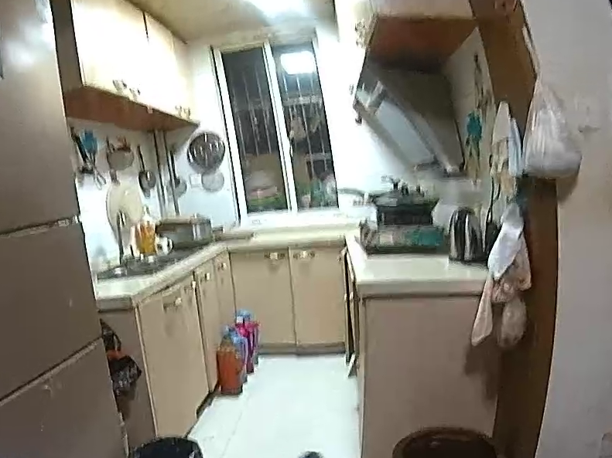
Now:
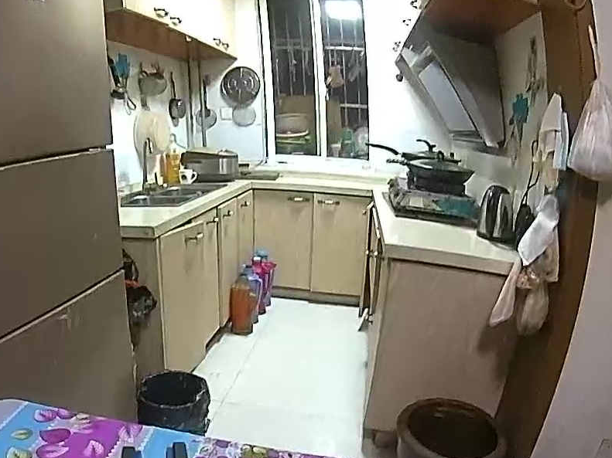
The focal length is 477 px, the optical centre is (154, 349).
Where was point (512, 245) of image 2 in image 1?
[484, 263]
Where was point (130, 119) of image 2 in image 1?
[101, 194]
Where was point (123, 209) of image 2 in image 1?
[100, 282]
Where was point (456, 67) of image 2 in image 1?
[409, 99]
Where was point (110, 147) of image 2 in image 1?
[78, 219]
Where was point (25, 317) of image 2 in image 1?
[8, 389]
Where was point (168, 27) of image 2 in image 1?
[129, 100]
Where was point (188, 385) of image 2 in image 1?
[181, 449]
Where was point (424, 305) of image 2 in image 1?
[404, 337]
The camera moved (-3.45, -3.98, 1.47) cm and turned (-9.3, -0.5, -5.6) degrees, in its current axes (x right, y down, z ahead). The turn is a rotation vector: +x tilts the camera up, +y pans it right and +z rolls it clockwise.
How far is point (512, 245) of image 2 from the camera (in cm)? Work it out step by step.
Match in image 1: (484, 263)
Lens distortion: too large to triangulate
Depth ~ 132.7 cm
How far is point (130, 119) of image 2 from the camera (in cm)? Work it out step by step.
Match in image 1: (101, 194)
Lens distortion: too large to triangulate
Depth ~ 240.1 cm
